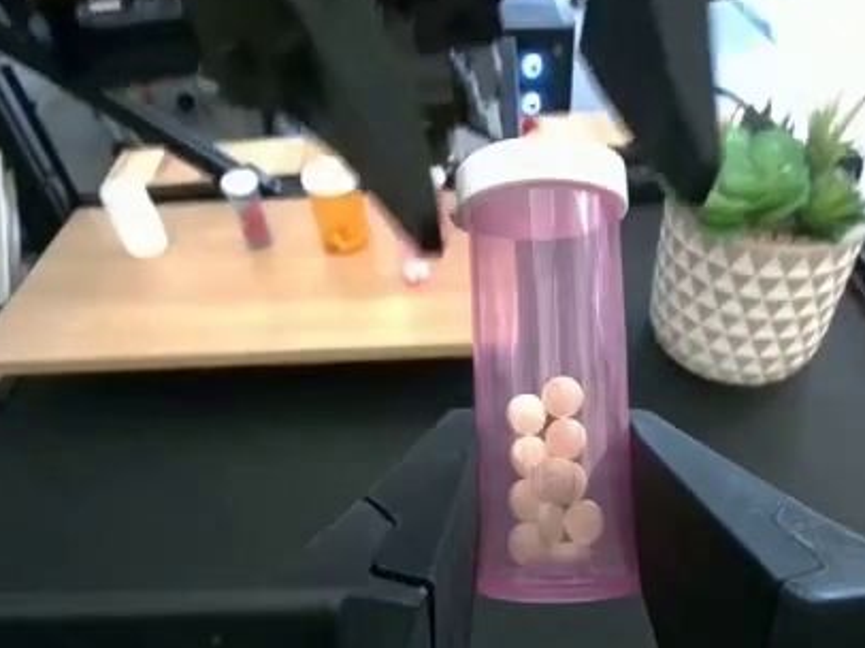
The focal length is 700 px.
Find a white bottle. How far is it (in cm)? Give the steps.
Position in the image: (133, 214)
Edge pixels: (117, 182), (154, 256)
Size in the image = sqrt((154 - 117)**2 + (256 - 182)**2) = 83 px
Actual size ~ 6.4 cm
Depth = focal length * actual size / size in the image = 700 * 6.4 / 83 = 54.0 cm
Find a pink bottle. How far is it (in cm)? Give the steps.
Position in the image: (540, 186)
Edge pixels: (540, 139), (552, 599)
Size in the image = sqrt((552 - 540)**2 + (599 - 139)**2) = 460 px
Actual size ~ 6.2 cm
Depth = focal length * actual size / size in the image = 700 * 6.2 / 460 = 9.4 cm
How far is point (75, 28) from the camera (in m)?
0.152
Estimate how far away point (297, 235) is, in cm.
58.8
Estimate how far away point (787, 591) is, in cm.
5.7
